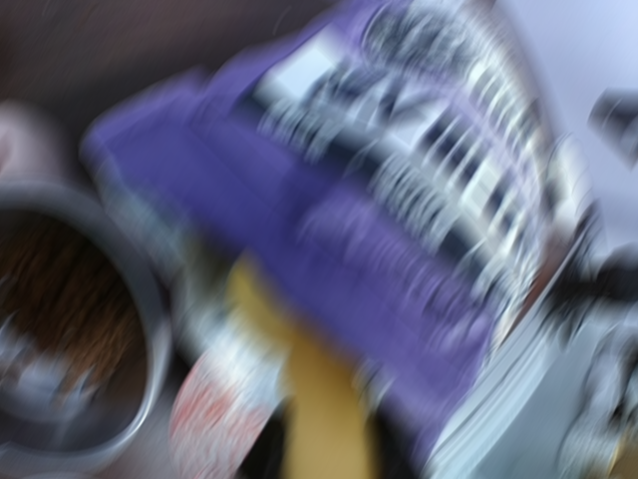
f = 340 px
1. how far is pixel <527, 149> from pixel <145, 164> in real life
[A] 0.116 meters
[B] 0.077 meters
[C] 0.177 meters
C
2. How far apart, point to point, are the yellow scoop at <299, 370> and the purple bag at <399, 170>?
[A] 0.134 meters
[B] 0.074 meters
B
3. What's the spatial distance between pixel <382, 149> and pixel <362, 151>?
0.007 meters
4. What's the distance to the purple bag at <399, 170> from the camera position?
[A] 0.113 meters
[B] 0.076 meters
A
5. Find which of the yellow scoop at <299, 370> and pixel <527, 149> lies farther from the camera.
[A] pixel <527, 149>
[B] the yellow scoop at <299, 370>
A
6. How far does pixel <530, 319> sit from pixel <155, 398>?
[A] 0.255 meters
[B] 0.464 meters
B
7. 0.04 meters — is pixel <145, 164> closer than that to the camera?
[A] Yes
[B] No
B
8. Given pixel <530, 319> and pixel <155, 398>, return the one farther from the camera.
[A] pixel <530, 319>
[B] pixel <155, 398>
A
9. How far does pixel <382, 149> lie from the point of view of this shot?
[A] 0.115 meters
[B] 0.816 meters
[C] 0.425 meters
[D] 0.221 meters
A
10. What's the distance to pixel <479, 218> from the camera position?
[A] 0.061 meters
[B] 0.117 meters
B
